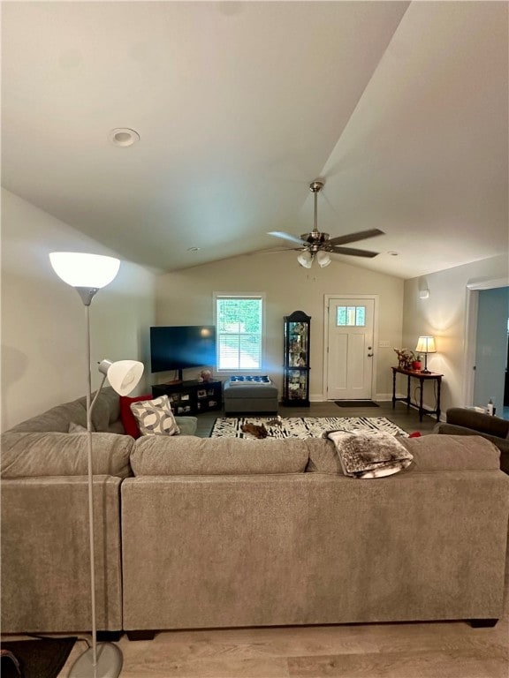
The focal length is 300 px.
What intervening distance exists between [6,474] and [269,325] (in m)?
4.81

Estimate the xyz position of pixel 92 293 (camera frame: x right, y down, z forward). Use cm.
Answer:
(-68, -19, 127)

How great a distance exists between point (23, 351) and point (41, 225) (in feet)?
3.15

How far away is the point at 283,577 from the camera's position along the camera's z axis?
4.56 feet

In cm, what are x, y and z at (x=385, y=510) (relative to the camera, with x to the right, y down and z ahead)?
(60, 79, 139)

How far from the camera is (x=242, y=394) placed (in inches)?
195

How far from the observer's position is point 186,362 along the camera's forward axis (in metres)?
5.34

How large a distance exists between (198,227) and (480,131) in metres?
2.53

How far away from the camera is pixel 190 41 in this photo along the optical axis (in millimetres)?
1178

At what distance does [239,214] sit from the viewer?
10.8ft

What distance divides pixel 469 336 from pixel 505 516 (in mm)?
3525

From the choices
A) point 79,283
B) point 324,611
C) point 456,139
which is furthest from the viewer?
point 456,139

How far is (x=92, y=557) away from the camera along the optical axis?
48.3 inches

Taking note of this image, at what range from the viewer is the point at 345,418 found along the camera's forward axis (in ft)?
16.1

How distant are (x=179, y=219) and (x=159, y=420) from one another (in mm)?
1960

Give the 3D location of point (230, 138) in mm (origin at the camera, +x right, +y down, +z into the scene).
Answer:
(-149, -1237, 1857)

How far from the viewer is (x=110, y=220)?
8.94 ft

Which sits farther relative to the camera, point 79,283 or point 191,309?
point 191,309

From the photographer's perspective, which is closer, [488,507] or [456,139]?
[488,507]

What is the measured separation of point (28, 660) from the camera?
131 centimetres

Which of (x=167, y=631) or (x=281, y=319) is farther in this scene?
(x=281, y=319)

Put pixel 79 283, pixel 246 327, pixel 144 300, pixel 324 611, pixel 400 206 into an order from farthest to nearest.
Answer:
pixel 246 327 > pixel 144 300 > pixel 400 206 > pixel 324 611 > pixel 79 283

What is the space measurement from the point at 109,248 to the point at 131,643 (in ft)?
11.2
